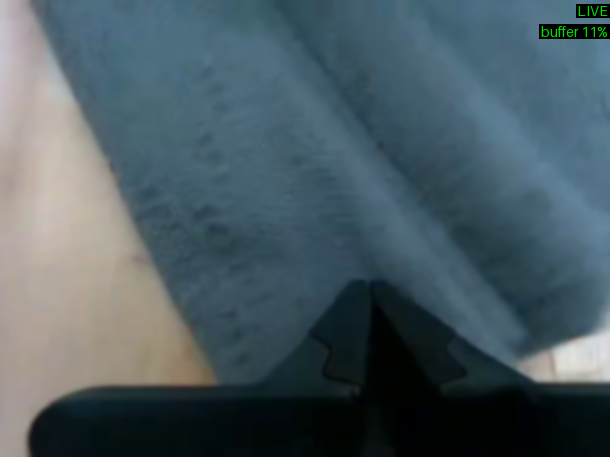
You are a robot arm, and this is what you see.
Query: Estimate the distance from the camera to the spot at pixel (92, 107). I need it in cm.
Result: Somewhere near 13.4 cm.
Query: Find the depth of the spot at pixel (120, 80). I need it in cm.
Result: It's 13.6 cm away.
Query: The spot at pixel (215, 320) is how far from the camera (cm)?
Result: About 11.4 cm.
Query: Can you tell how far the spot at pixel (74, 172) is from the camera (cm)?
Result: Close to 13.1 cm.
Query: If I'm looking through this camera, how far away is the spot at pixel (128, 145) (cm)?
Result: About 13.0 cm.
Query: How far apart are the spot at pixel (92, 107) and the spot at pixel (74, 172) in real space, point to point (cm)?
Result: About 2.1 cm, straight-line.
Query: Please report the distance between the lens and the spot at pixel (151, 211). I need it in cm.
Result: It's 12.4 cm away.
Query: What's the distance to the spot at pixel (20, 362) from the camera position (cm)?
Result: Somewhere near 11.7 cm.
